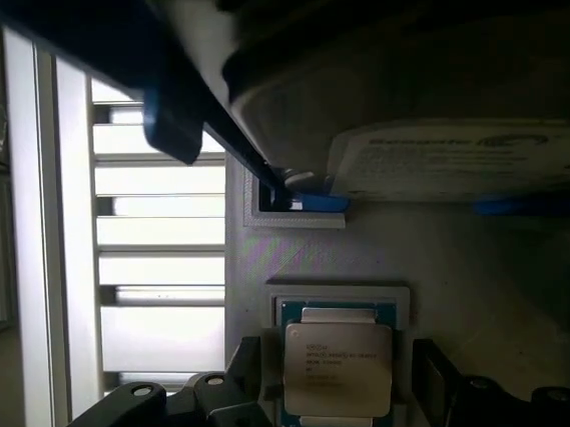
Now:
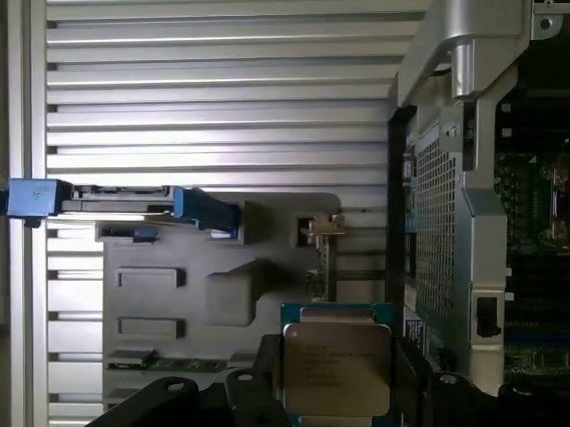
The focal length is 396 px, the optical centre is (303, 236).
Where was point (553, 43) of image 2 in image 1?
out of view
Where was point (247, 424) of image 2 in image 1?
on the gripper
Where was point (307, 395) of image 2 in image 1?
moved
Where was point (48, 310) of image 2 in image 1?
[103, 368]
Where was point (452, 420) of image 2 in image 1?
on the gripper
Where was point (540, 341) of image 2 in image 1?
out of view
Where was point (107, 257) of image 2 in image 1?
[236, 259]
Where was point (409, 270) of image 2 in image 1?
out of view
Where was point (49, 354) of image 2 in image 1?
out of view
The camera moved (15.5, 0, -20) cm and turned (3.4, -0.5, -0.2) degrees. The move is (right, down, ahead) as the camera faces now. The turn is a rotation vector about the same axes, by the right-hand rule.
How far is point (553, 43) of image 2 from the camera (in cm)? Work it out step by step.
In image 1: out of view, so can't triangulate
Estimated depth ~ 23.1 cm
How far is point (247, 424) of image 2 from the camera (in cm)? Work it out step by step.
In image 1: it moves with the camera, so can't triangulate
Estimated depth ~ 7.9 cm
